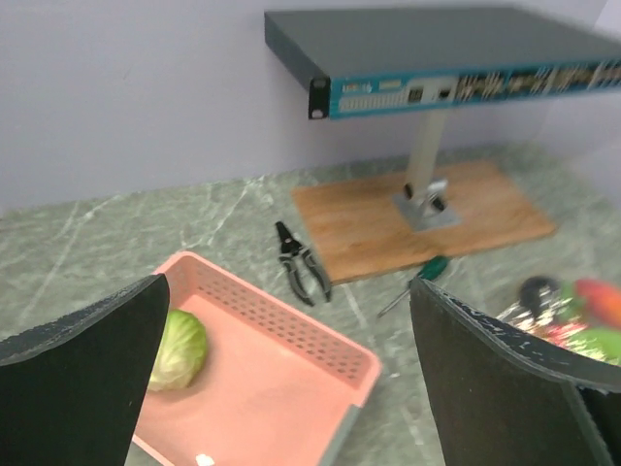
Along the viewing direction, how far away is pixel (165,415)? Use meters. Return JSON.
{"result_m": 0.474}
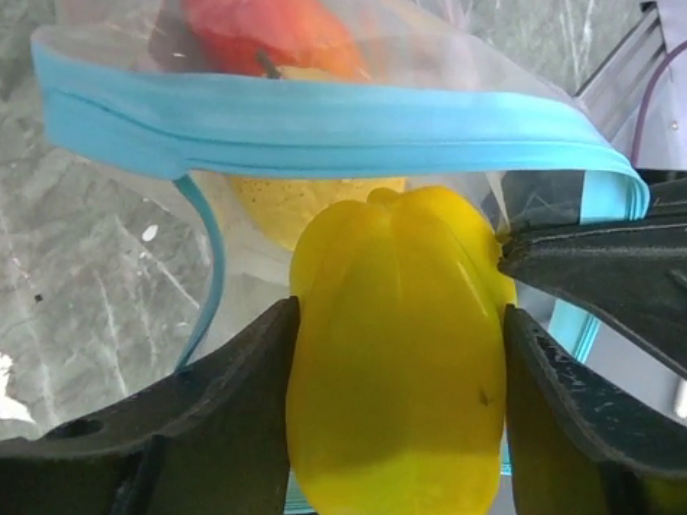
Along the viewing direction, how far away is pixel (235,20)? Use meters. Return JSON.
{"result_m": 0.272}
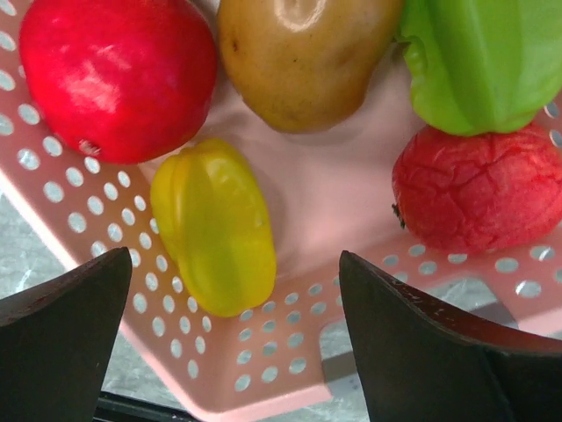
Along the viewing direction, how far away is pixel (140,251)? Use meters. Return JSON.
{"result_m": 0.178}
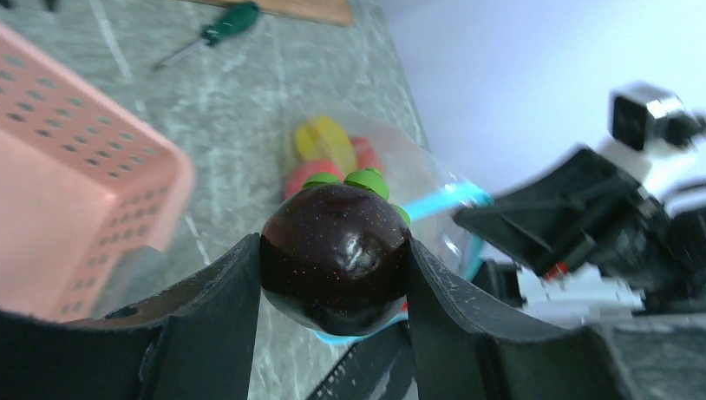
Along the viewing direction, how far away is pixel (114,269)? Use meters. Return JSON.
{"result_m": 0.210}
